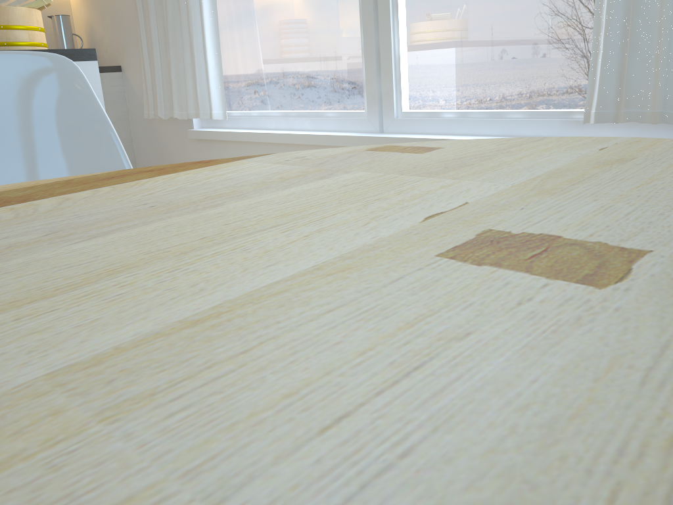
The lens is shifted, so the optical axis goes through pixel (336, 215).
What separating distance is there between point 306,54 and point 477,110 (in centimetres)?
96

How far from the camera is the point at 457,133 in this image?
232 centimetres

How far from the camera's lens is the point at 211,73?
307cm

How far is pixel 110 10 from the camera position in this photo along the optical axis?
3.78 metres

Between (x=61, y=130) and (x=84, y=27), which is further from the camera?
(x=84, y=27)

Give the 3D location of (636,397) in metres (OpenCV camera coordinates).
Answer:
(0.09, 0.05, 0.18)

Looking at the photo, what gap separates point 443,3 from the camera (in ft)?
7.44

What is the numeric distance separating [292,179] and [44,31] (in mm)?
1786

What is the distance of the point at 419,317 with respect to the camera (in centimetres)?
24

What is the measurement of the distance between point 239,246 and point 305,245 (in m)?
0.04

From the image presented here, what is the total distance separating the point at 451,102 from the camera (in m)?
2.34

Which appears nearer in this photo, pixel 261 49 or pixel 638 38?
pixel 638 38

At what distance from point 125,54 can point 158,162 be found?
28.4 inches

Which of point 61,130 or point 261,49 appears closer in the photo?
point 61,130

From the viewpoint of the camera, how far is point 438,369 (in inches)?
7.8

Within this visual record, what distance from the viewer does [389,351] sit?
214 mm

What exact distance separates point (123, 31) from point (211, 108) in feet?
3.72

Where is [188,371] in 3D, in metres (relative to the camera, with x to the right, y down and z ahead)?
(-0.05, 0.06, 0.21)

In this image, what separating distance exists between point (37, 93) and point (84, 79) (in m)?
0.08

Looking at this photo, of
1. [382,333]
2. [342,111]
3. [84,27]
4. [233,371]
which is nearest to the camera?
[233,371]

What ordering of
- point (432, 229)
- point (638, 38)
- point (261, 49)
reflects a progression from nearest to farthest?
point (432, 229) < point (638, 38) < point (261, 49)

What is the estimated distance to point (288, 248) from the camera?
0.35 m

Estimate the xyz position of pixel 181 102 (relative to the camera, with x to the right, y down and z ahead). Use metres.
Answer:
(-0.87, -0.63, 3.24)
